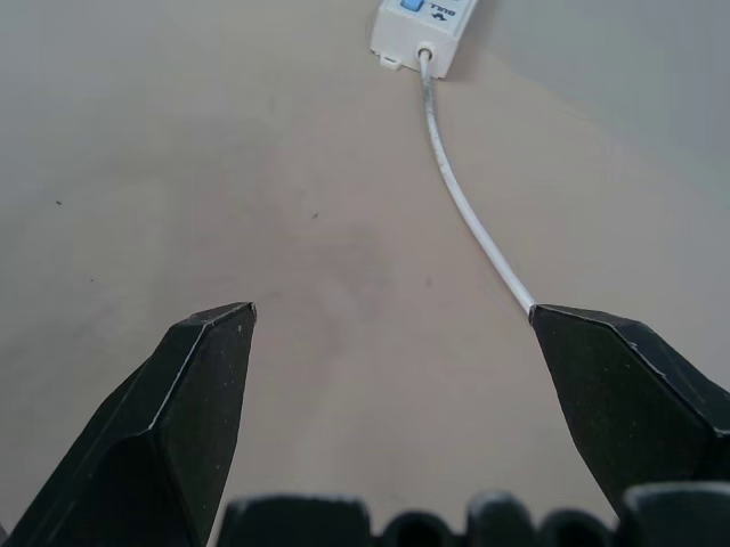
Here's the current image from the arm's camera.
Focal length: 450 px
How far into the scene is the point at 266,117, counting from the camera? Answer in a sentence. The point at 266,117 appears at a camera distance of 11.5 in.
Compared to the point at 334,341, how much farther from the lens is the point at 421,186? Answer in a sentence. The additional distance from the camera to the point at 421,186, beyond the point at 334,341, is 2.2 in.
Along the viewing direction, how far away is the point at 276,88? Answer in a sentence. The point at 276,88 is at a depth of 12.0 in.
